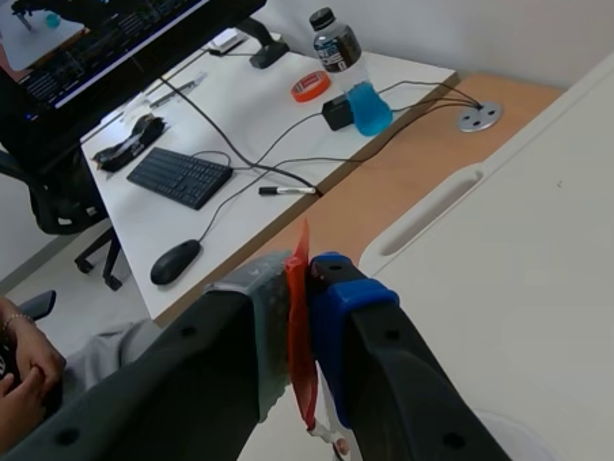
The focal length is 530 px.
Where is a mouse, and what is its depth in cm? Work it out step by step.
Location: (179, 256)
Opposite edges: (153, 282), (194, 241)
Size in pixels = √((194 − 153)² + (282 − 241)²) = 58 px
Actual size ≈ 10.2 cm
Depth = focal length × actual size / size in pixels = 530 × 10.2 / 58 = 93.2 cm
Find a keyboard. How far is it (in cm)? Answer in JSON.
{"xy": [189, 181], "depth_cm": 115.9}
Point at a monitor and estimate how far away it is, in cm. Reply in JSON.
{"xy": [61, 45], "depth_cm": 110.9}
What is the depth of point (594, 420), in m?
0.261
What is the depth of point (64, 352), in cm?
240.2
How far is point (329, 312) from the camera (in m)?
0.108
